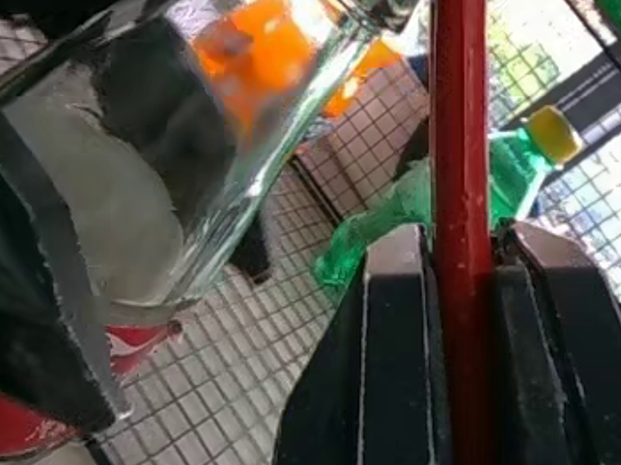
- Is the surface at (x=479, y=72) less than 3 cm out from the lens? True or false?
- false
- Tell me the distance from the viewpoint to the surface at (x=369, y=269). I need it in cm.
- I'd estimate 8 cm.
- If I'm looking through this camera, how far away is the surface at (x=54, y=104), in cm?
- Roughly 12 cm from the viewpoint.
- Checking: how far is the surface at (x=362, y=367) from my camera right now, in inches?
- It's 3 in away.
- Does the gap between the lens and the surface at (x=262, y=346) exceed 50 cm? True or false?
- false
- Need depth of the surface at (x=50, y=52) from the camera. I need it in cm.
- The depth is 12 cm.
